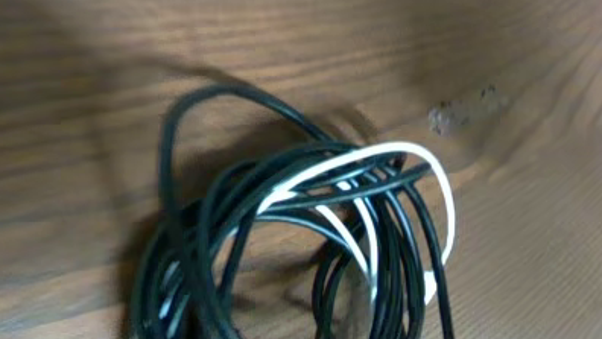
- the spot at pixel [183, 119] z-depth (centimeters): 18.5
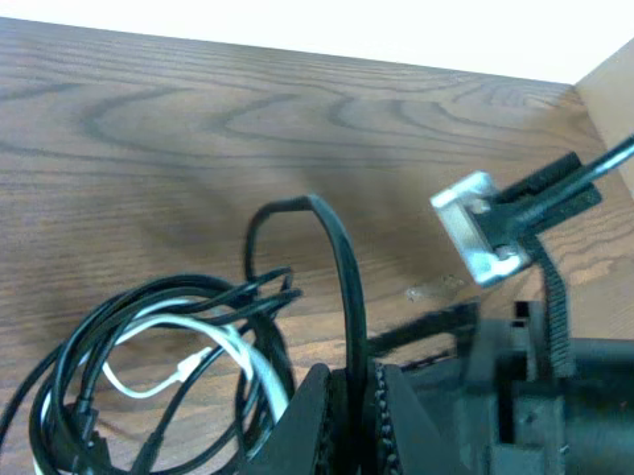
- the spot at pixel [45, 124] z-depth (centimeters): 35.8
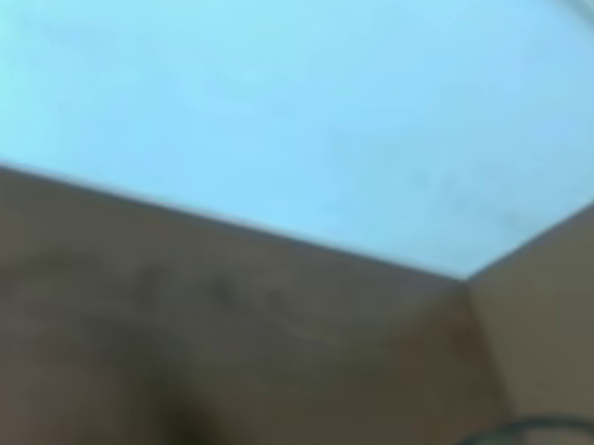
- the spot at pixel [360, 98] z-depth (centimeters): 74.1
